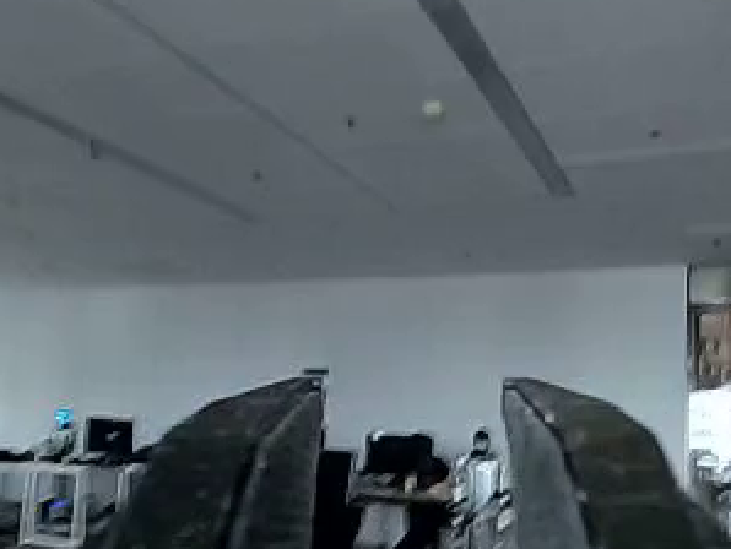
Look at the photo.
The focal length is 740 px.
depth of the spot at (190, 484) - 6.8 centimetres
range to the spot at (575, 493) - 6.6 centimetres
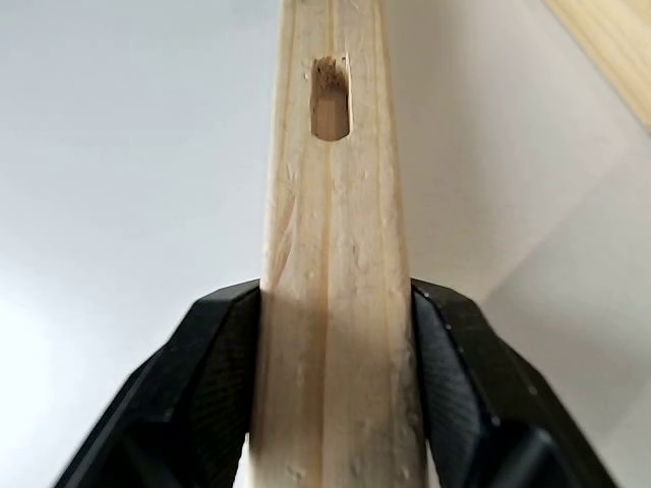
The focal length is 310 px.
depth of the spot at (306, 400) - 7.3 centimetres
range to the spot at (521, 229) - 12.3 centimetres
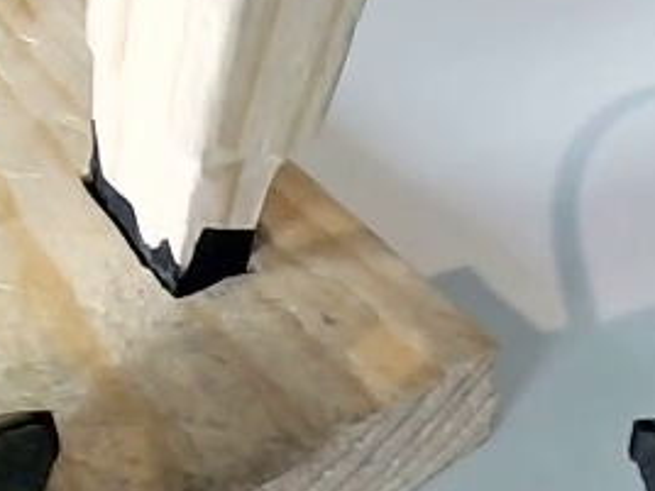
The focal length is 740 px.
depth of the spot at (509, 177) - 17.0 centimetres
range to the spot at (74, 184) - 13.5 centimetres
